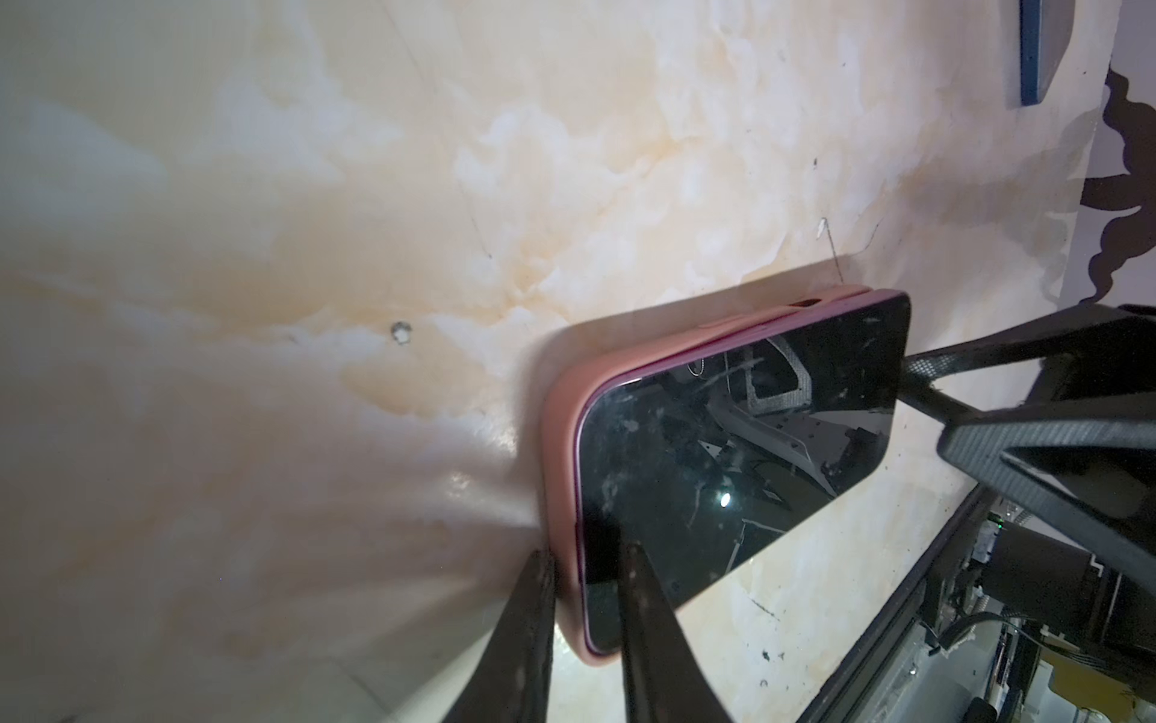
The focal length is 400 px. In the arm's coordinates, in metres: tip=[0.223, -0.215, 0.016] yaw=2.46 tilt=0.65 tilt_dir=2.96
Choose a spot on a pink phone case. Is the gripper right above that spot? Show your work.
Pink phone case: pixel (559, 450)
Going straight down, the gripper lands at: (581, 578)
Error right in the image ~ -0.007 m
Error up in the image ~ 0.032 m
Image right, in the arm's axes = (cos(yaw), sin(yaw)) = (cos(2.46), sin(2.46)) = (-0.777, 0.630)
Image up, in the arm's axes = (-sin(yaw), cos(yaw)) = (-0.630, -0.777)
Move = error right * image right + error up * image up = -0.007 * (-0.777, 0.630) + 0.032 * (-0.630, -0.777) = (-0.015, -0.029) m
Target = tip + move = (0.223, -0.215) + (-0.015, -0.029) = (0.208, -0.244) m
Distance to move = sqrt((-0.015)**2 + (-0.029)**2) = 0.033 m
Lined up (within 0.02 m)? 0.033 >= 0.02, so no
